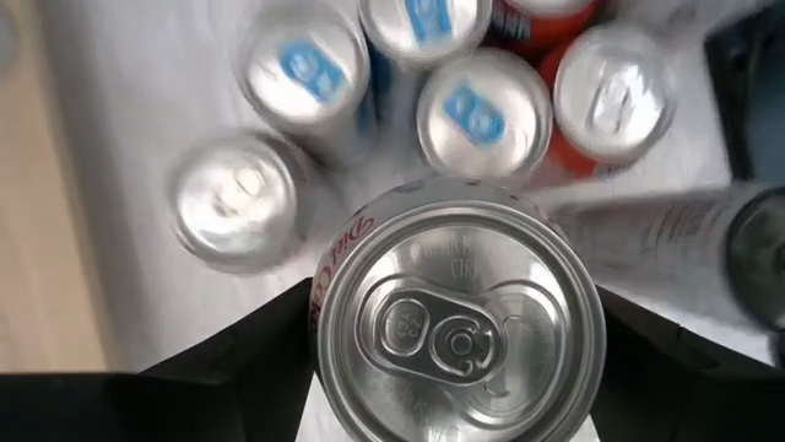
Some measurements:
Query: Can you tell me how I should move the hand, sideways, vertically and forward or back, to get to the plain silver can near (236, 200)?
Result: Left: 77 mm, up: 8 mm and forward: 62 mm.
Query: Sideways distance, fingertips to the black can near (754, 251)?
Result: Right: 116 mm.
Query: How much should the claw move across and up or down to aim at the red-sided can near (610, 101)?
Result: Right: 81 mm and up: 48 mm.
Query: The red-sided can near (610, 101) — how far ahead of the fingertips along the approach axis?
Result: Approx. 79 mm.
Query: Looking down the gripper's axis, how far ahead of the tips is the black can near (754, 251)?
Result: Approx. 30 mm.
